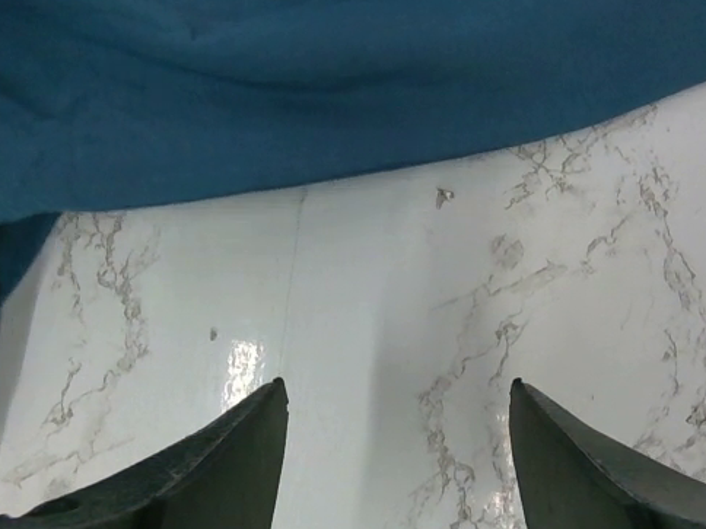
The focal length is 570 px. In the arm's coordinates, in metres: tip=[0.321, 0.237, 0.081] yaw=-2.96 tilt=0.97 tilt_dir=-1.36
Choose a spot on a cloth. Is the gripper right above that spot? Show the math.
Cloth: pixel (305, 69)
Going straight down, the gripper lands at: (405, 390)
Gap right in the picture ~ -0.034 m
Gap up in the picture ~ 0.116 m
Picture right, in the arm's axes = (cos(yaw), sin(yaw)) = (cos(-2.96), sin(-2.96)) = (-0.984, -0.181)
Picture up, in the arm's axes = (-sin(yaw), cos(yaw)) = (0.181, -0.984)
Move = gap right * picture right + gap up * picture up = -0.034 * (-0.984, -0.181) + 0.116 * (0.181, -0.984) = (0.054, -0.108) m
Target = tip + move = (0.321, 0.237) + (0.054, -0.108) = (0.375, 0.129) m
Distance to move = sqrt(0.054**2 + (-0.108)**2) = 0.121 m
Lined up (within 0.02 m)? 0.121 >= 0.02, so no
